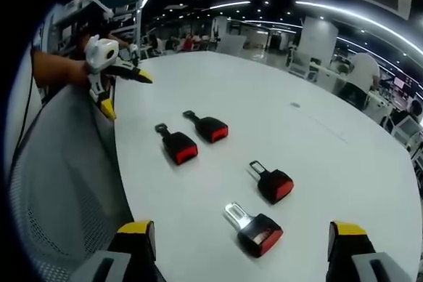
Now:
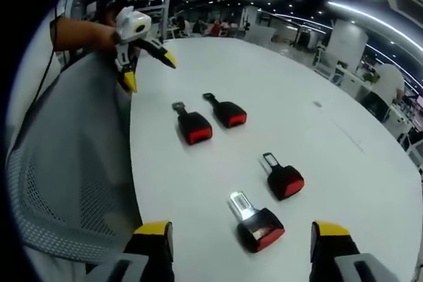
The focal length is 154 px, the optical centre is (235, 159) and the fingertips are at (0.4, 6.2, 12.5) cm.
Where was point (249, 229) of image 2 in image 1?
[249, 236]
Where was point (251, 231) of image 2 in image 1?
[251, 237]
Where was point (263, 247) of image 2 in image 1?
[266, 250]
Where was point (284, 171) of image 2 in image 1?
[272, 175]
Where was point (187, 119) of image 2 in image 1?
[171, 140]
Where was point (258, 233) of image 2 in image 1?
[258, 238]
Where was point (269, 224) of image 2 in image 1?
[267, 228]
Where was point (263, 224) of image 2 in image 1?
[261, 230]
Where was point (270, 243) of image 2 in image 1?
[272, 245]
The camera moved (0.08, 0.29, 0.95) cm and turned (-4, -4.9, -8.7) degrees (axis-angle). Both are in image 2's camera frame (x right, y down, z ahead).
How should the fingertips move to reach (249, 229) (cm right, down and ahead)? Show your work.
In image 1: (249, 236)
Lens distortion: small
Without the rotation = (249, 236) rotated by (4, 4.9, 8.7) degrees = (251, 226)
Parallax in y = 226 - 229 = -3 px, too small to triangulate
Depth ≈ 18.2 cm
Right of the camera ≈ 1.8 cm
Down from the camera ≈ 8.9 cm
Offset = (right, down, depth) - fingertips = (1.8, 8.9, 18.2) - (0.4, 6.2, 12.5) = (1.4, 2.7, 5.7) cm
Would the fingertips close on that exact spot? no
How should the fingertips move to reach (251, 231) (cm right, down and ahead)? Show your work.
In image 1: (251, 237)
Lens distortion: small
Without the rotation = (251, 237) rotated by (4, 4.9, 8.7) degrees = (253, 227)
Parallax in y = 227 - 231 = -4 px, too small to triangulate
Depth ≈ 18.0 cm
Right of the camera ≈ 2.1 cm
Down from the camera ≈ 9.1 cm
Offset = (right, down, depth) - fingertips = (2.1, 9.1, 18.0) - (0.4, 6.2, 12.5) = (1.7, 2.9, 5.5) cm
Would the fingertips close on that exact spot? no
